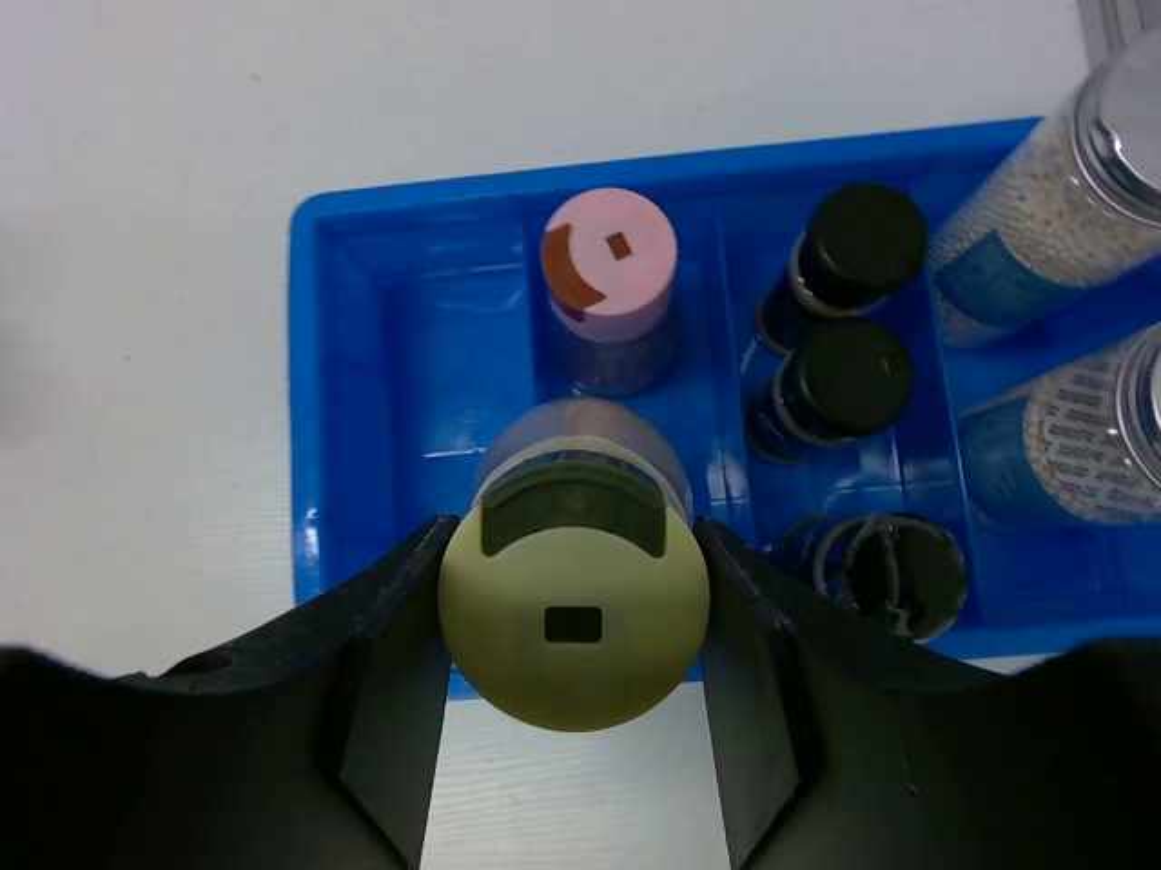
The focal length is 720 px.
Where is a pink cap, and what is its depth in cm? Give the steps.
Position in the image: (610, 243)
Opposite edges: (608, 189), (608, 341)
Apparent size = 341 − 189 = 152 px
True size ≈ 5.3 cm
Depth = focal length × true size / apparent size = 720 × 5.3 / 152 = 25.1 cm
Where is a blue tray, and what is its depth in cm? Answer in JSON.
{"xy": [421, 354], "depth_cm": 35.5}
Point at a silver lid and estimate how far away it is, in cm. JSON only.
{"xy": [1118, 100], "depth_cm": 19.8}
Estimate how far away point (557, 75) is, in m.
0.376
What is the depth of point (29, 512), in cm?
35.9
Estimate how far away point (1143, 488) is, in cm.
19.8
